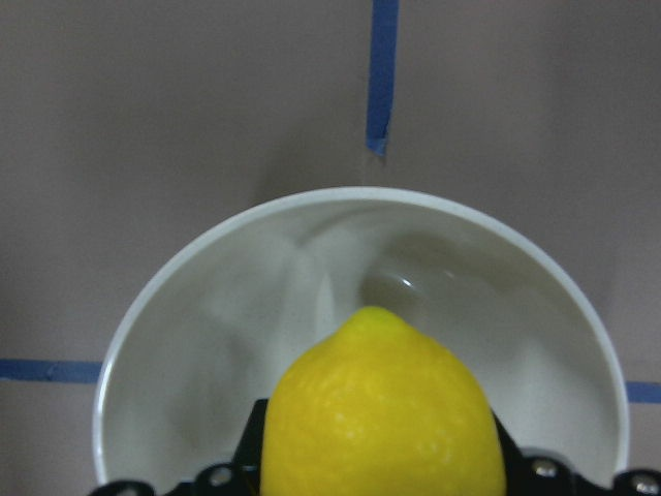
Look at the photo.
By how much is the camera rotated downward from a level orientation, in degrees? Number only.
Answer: 80
